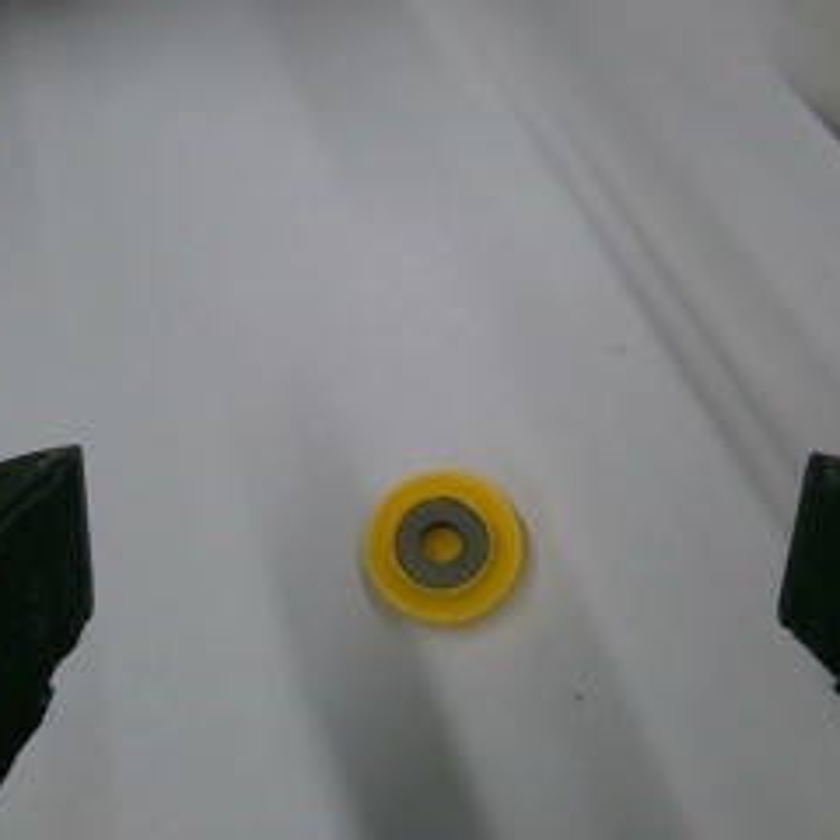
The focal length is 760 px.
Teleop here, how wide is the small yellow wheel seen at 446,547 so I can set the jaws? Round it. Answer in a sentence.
The estimated width of the small yellow wheel seen at 446,547 is 3 centimetres.
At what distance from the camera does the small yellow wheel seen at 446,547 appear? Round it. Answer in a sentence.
Seen from the camera, the small yellow wheel seen at 446,547 lies at a depth of 15 centimetres.
